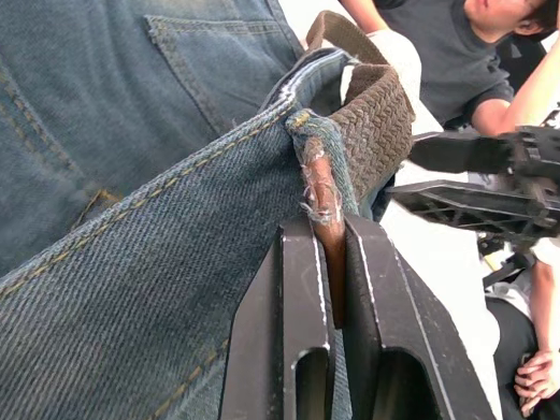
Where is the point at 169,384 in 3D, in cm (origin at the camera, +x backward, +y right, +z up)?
(-10.0, -2.6, -4.0)

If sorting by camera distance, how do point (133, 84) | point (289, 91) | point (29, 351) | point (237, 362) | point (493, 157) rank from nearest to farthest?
1. point (237, 362)
2. point (29, 351)
3. point (289, 91)
4. point (133, 84)
5. point (493, 157)

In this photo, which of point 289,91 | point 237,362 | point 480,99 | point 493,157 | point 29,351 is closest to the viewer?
point 237,362

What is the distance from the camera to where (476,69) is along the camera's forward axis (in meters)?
0.940

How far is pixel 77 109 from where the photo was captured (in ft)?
0.499

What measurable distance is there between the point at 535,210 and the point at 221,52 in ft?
0.620

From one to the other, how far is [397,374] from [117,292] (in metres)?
0.064

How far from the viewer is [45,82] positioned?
148 millimetres

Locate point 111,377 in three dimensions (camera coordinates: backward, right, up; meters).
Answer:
(-0.094, -0.037, -0.036)

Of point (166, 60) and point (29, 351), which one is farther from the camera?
point (166, 60)

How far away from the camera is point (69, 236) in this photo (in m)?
0.097

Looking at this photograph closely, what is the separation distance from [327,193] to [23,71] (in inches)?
4.74

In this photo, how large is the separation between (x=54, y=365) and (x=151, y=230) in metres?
0.034

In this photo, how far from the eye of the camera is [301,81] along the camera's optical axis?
0.437ft

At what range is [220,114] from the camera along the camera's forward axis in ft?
0.708

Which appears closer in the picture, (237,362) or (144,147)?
(237,362)

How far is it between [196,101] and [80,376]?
0.144 m

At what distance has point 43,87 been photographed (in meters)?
0.147

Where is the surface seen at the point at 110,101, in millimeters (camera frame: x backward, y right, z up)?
(-164, -66, 42)

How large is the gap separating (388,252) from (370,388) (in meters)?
0.024

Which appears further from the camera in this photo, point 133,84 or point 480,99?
point 480,99

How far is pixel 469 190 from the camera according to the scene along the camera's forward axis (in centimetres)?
20.6

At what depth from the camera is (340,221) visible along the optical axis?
85 mm
